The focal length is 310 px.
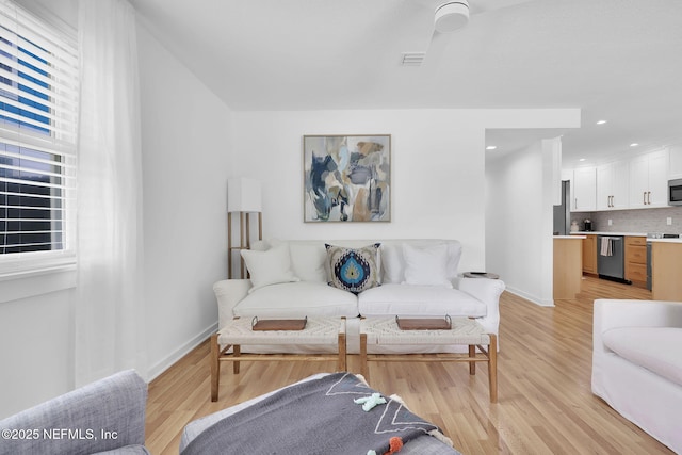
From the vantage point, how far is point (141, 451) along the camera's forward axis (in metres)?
0.86

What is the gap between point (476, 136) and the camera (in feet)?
12.2

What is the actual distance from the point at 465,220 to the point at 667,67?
84.5 inches

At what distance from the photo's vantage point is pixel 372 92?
3.23 m

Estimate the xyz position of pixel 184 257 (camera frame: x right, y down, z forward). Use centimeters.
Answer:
(-135, 26, 269)

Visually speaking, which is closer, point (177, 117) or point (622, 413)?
point (622, 413)

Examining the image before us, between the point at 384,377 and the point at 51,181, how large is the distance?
2.31 metres

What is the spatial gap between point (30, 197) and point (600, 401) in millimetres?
3346

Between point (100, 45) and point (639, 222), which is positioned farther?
point (639, 222)

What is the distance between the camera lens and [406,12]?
1.99 m

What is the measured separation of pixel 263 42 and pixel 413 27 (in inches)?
43.0

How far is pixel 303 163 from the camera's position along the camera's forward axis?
3740mm

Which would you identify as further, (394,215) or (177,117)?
(394,215)

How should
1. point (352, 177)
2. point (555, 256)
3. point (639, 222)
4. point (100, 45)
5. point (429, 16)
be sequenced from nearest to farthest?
point (100, 45) → point (429, 16) → point (352, 177) → point (555, 256) → point (639, 222)

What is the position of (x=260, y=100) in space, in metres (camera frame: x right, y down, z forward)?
(-0.89, -1.41, 3.45)

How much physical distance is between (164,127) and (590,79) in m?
3.81

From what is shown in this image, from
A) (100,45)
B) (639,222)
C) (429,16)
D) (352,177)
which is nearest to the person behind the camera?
(100,45)

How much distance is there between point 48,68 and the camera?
5.13ft

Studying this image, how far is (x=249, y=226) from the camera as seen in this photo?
3.74 meters

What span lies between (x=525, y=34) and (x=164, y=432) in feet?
11.1

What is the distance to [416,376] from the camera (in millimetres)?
2246

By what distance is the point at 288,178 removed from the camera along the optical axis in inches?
148

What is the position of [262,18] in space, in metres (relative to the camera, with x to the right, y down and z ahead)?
(-0.52, -1.38, 2.05)
